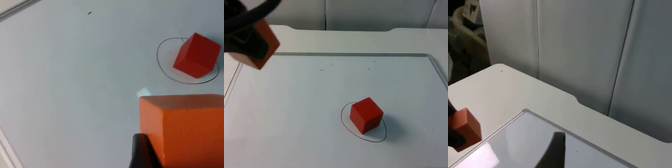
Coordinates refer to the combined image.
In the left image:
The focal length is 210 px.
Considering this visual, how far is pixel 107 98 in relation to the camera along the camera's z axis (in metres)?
0.372

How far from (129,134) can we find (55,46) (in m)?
0.206

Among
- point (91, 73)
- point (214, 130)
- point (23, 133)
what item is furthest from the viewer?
point (91, 73)

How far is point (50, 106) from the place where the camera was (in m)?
0.361

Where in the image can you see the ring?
[164,67]

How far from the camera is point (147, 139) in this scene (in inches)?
4.34

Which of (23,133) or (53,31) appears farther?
(53,31)

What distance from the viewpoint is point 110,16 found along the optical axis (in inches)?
16.42

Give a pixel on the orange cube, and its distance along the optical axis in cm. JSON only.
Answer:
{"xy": [185, 130], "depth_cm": 8.8}

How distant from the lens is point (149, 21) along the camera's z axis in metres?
0.420

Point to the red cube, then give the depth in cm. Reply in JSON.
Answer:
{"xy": [196, 55], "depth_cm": 34.7}

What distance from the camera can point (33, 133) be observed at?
0.347 metres

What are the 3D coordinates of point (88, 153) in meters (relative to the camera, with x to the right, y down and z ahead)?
(-0.039, 0.106, 0.346)

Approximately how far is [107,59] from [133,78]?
0.061 metres

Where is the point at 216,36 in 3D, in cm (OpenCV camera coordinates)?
(20.1, -10.0, 42.4)

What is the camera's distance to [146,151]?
9.1cm

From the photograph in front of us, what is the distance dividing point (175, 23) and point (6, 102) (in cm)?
34.2

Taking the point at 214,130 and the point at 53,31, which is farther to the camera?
the point at 53,31

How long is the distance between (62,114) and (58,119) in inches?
0.40

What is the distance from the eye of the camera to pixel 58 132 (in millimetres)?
351
